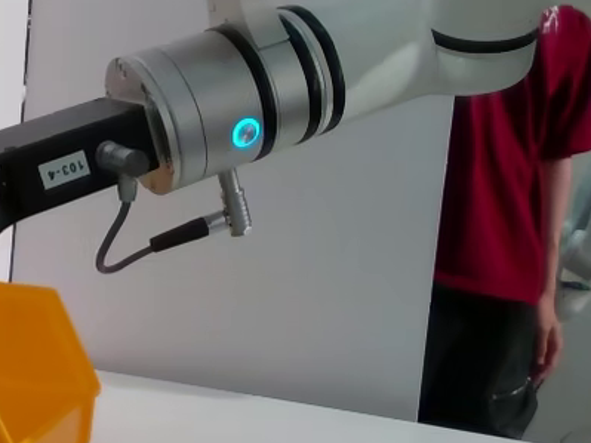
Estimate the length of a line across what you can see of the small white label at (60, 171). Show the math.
Actual span ~ 1.9 cm
Opposite edges: (41, 178), (86, 162)
Apparent span = sqrt((86 - 41)**2 + (178 - 162)**2) = 48 px
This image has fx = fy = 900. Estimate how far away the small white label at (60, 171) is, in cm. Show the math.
Distance from the camera = focal length * actual span / apparent span = 900 * 1.9 / 48 = 35.6 cm
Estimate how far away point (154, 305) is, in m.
0.867
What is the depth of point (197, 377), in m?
0.866
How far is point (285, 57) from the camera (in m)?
0.408
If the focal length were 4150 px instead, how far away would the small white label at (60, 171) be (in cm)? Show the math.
Distance from the camera = focal length * actual span / apparent span = 4150 * 1.9 / 48 = 164.3 cm
